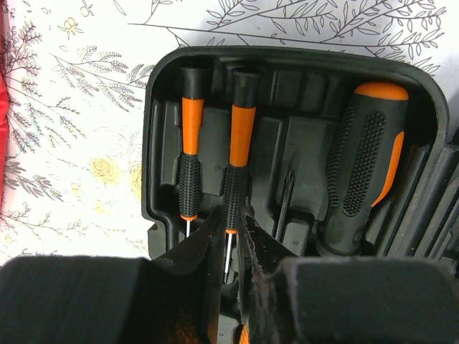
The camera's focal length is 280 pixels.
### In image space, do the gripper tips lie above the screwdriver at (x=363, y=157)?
no

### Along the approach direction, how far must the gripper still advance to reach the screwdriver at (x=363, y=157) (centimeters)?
0.6 cm

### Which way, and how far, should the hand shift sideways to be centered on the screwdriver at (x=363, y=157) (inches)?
right: 2.4 in

